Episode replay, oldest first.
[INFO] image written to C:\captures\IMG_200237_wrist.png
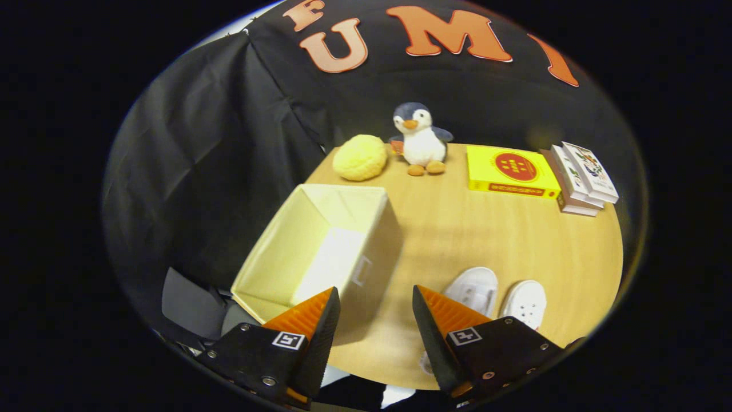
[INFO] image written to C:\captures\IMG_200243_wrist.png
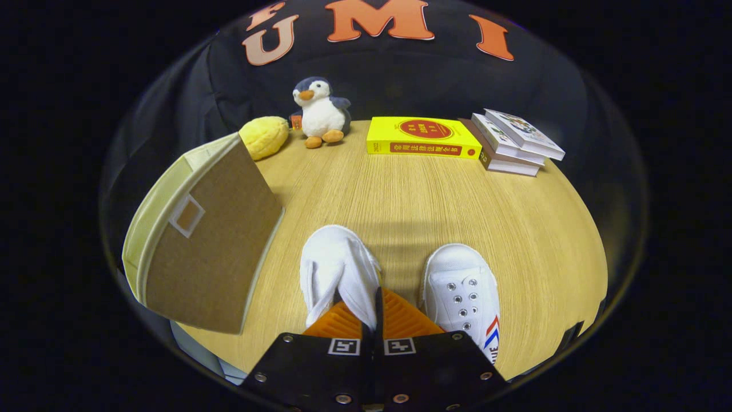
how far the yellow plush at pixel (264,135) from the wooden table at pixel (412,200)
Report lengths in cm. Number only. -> 41.1
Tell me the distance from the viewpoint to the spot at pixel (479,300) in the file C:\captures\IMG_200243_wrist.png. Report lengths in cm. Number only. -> 13.9
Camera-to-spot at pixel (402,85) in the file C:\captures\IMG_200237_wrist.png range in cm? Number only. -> 52.4
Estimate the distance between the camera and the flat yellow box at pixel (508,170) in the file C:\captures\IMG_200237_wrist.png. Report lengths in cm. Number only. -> 37.5
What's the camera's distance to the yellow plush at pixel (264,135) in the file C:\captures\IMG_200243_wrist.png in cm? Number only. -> 39.0
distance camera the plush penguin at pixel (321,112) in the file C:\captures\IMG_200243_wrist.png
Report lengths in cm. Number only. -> 39.3
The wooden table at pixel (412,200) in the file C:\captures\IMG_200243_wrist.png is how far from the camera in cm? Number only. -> 30.0
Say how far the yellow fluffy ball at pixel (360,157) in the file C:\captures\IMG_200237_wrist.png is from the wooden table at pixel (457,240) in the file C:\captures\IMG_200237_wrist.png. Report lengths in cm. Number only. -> 34.5
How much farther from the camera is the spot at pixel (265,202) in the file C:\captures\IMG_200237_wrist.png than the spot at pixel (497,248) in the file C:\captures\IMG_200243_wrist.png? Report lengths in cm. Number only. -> 69.7
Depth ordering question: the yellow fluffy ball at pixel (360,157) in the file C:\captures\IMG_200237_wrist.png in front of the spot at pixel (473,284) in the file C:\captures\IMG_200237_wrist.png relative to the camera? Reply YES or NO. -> NO.
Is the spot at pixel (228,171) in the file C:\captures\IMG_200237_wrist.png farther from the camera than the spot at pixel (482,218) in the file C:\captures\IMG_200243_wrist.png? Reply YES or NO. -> YES.
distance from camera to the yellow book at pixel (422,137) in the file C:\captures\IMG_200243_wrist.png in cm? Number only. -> 37.2
